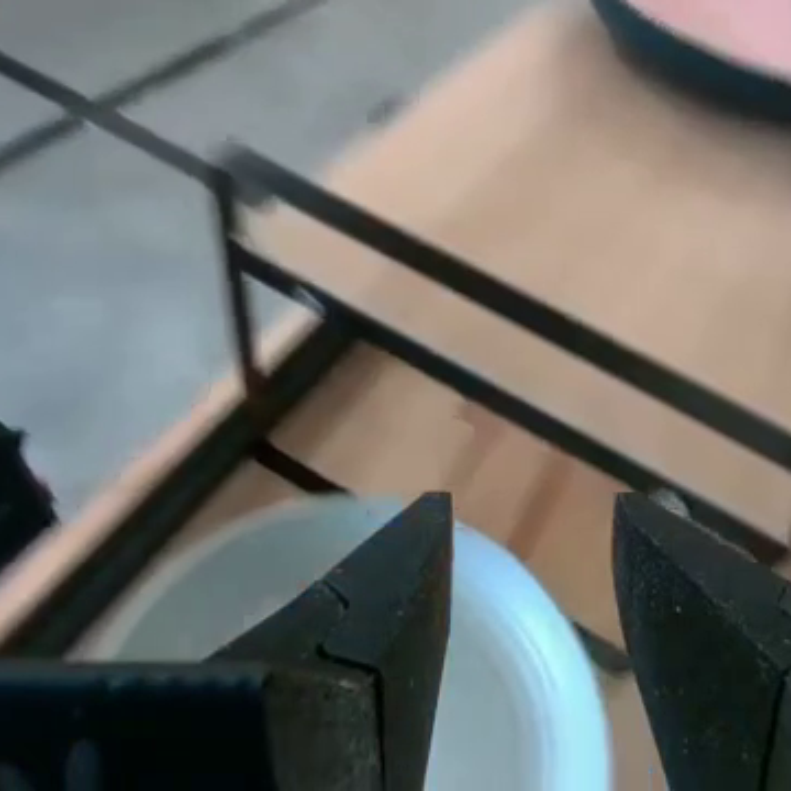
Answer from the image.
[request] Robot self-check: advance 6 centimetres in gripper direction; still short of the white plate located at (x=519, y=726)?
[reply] Yes
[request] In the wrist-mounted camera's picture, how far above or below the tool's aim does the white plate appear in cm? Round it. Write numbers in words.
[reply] Seventeen centimetres down
